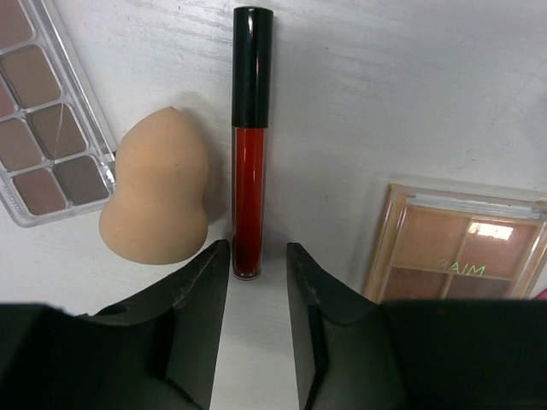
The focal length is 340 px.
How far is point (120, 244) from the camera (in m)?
0.12
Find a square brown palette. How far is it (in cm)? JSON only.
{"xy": [447, 245], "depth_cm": 13.8}
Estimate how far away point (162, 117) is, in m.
0.11
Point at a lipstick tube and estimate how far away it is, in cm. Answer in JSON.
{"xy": [253, 21], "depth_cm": 10.4}
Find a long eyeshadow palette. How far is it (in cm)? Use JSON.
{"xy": [57, 143], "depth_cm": 13.2}
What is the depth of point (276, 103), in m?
0.12
